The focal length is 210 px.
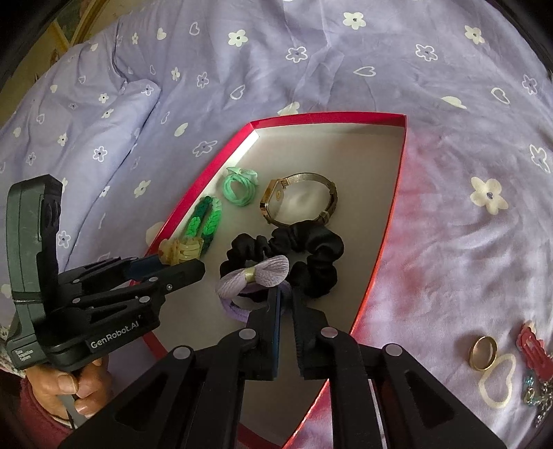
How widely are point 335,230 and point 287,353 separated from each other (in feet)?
0.308

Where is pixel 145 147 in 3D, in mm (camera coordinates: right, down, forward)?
(-334, -220, 416)

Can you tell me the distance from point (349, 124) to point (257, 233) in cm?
15.2

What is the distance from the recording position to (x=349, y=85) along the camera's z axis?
9.43 inches

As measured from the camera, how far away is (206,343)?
144mm

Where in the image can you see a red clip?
(531,345)

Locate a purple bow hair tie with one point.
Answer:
[256, 273]

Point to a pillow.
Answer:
[69, 114]

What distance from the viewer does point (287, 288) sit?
0.121m

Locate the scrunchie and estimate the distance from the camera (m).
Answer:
(311, 248), 0.131 m

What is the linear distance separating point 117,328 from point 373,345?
0.461 feet

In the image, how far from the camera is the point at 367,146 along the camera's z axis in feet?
0.610

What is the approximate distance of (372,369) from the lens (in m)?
0.062

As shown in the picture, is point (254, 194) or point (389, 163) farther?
point (254, 194)

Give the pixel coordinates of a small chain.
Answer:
[536,404]

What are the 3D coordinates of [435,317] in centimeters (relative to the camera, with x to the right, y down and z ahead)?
(9.4, 4.9, 9.7)

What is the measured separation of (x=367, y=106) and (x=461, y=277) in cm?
22.1

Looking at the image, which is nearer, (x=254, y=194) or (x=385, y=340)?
(x=385, y=340)

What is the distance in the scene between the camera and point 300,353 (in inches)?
2.80

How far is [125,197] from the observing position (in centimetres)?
33.5

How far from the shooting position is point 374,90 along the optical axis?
0.216 m

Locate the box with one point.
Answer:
(391, 221)
